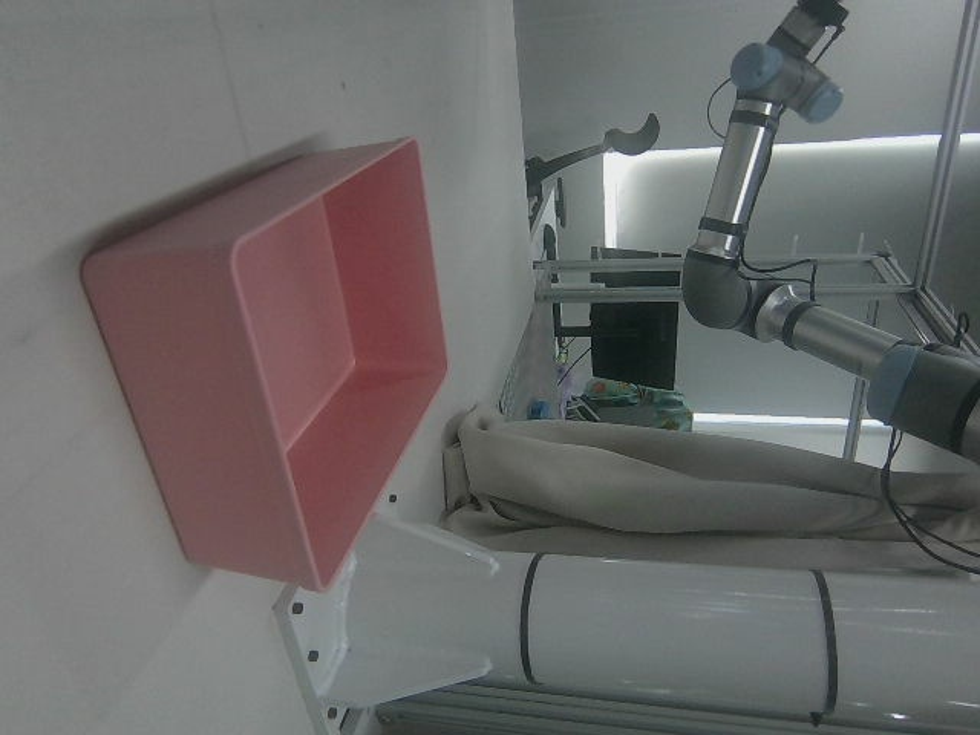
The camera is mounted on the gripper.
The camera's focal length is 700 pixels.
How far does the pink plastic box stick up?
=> 10.0 cm
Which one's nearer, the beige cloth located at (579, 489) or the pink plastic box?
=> the pink plastic box
